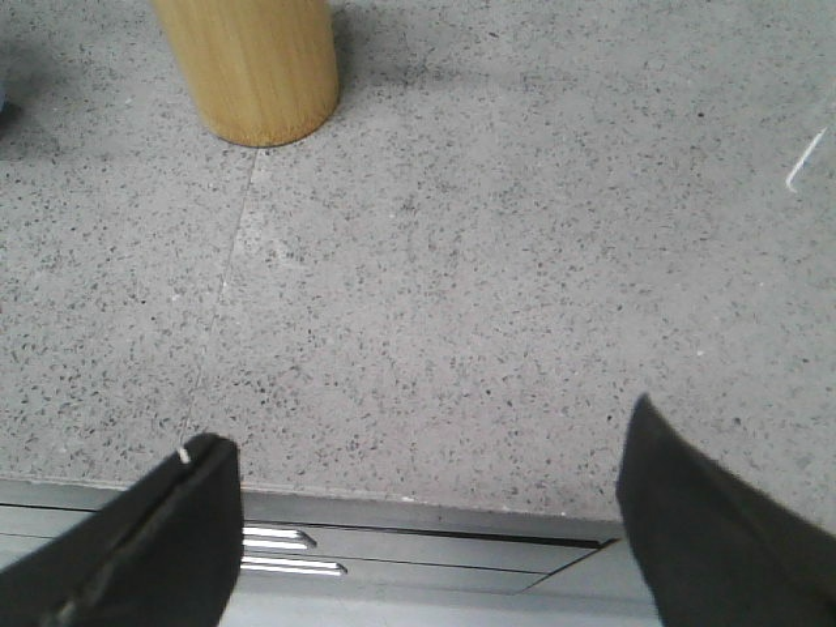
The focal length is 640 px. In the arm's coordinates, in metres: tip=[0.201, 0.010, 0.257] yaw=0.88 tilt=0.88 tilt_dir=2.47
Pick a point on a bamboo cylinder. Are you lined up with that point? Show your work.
Bamboo cylinder: pixel (256, 59)
Where the gripper would land, going straight down: (443, 577)
Error right in the image ~ -0.076 m
Error up in the image ~ 0.211 m
Image right, in the arm's axes = (cos(yaw), sin(yaw)) = (cos(0.88), sin(0.88)) = (0.637, 0.771)
Image up, in the arm's axes = (-sin(yaw), cos(yaw)) = (-0.771, 0.637)
Move = error right * image right + error up * image up = -0.076 * (0.637, 0.771) + 0.211 * (-0.771, 0.637) = (-0.211, 0.076) m
New position = tip + move = (0.201, 0.010) + (-0.211, 0.076) = (-0.010, 0.086) m
Distance to move = sqrt((-0.211)**2 + 0.076**2) = 0.224 m
Lined up (within 0.02 m)? 0.224 >= 0.02, so no
